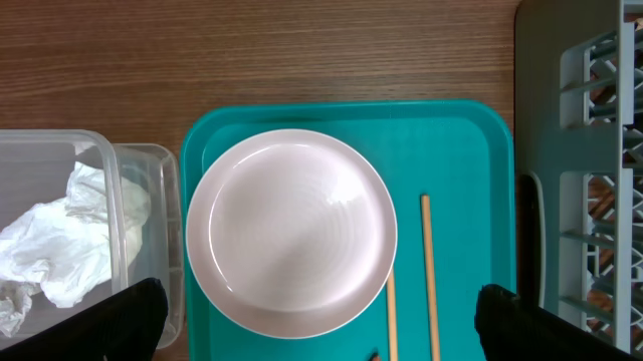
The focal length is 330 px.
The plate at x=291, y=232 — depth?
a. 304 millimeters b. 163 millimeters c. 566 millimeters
a
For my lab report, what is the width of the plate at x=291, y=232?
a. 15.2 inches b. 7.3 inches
b
